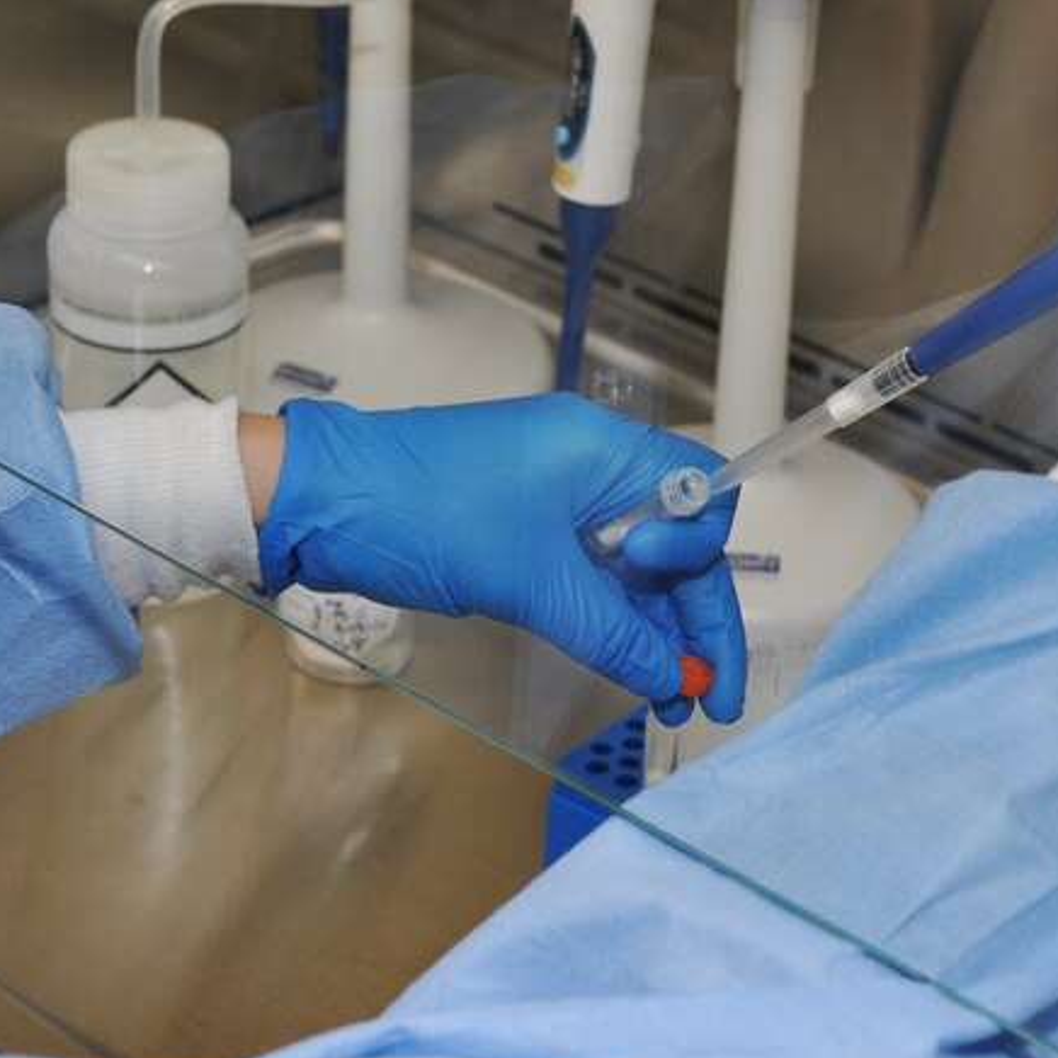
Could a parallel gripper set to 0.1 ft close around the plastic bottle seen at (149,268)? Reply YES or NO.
NO.
